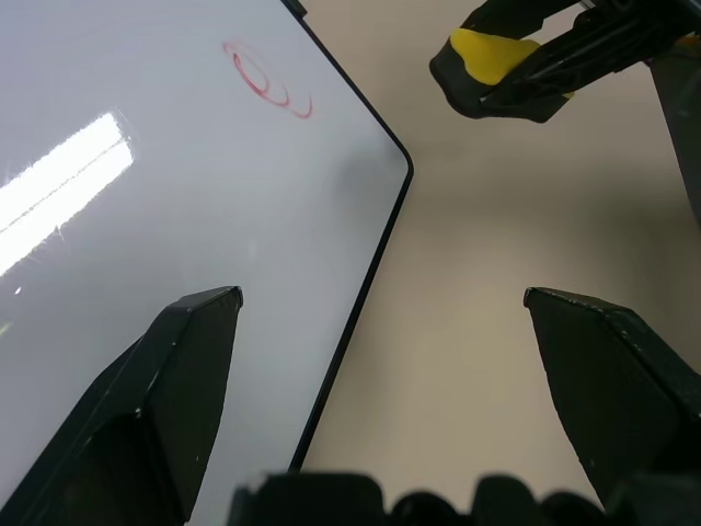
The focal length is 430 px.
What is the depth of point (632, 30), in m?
0.16
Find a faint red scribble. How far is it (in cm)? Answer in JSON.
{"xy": [244, 57], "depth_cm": 19.4}
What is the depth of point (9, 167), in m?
0.12
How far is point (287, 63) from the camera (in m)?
0.22
